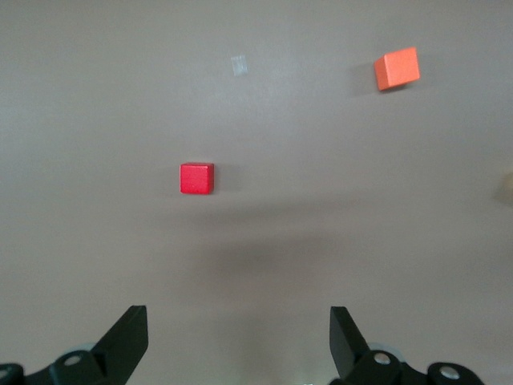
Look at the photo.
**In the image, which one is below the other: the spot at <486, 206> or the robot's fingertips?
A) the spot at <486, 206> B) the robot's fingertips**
B)

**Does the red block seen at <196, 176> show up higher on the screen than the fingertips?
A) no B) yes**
B)

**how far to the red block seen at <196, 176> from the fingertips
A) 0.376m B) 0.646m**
A)

